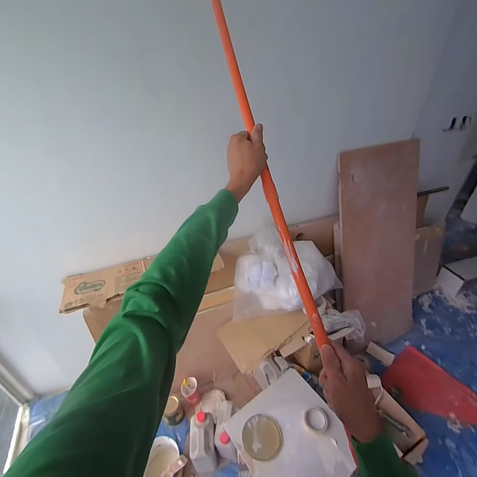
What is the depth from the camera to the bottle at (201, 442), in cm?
123.5
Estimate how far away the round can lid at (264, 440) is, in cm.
106.8
